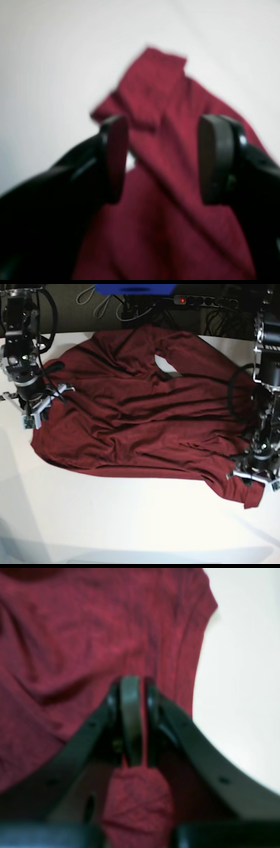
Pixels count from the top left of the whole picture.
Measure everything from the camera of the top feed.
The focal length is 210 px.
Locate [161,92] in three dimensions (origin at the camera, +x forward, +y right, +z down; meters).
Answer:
(0.219, 0.023, -0.049)

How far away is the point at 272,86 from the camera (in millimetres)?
224

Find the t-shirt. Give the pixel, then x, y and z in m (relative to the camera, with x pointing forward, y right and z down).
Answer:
(165, 97), at (0.216, 0.027, -0.044)

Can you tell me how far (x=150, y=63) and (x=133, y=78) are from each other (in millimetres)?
27

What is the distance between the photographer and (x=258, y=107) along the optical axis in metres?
0.212

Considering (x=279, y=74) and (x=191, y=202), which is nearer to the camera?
(x=191, y=202)

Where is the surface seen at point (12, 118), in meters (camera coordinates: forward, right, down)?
(0.204, -0.112, -0.019)

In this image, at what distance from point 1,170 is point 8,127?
1.54 inches

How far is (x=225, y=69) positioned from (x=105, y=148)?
0.199m

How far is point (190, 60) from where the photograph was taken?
9.34 inches

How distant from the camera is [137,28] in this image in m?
0.255

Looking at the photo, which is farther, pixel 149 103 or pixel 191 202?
pixel 149 103

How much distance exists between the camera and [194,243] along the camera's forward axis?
0.160 meters

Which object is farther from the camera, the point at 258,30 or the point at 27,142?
the point at 258,30

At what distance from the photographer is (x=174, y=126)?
0.660ft

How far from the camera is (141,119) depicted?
20.4cm

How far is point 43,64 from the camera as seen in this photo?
0.752ft

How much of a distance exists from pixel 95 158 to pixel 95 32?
0.210 metres
